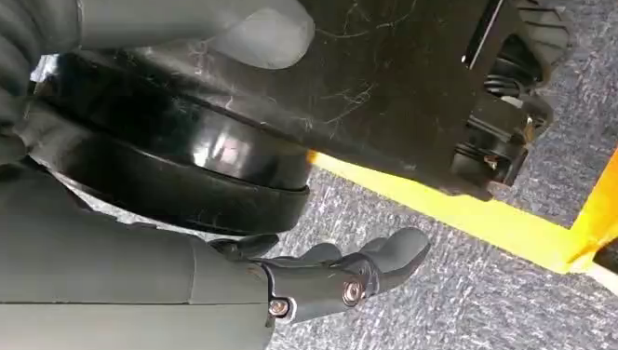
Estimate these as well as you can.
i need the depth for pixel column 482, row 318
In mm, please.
about 394 mm

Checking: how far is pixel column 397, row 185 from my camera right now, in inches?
about 17.9 in

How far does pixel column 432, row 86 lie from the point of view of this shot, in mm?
about 147 mm

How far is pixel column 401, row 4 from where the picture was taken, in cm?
about 12.8 cm

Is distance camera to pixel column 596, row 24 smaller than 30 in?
yep

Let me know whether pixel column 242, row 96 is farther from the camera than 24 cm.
nope

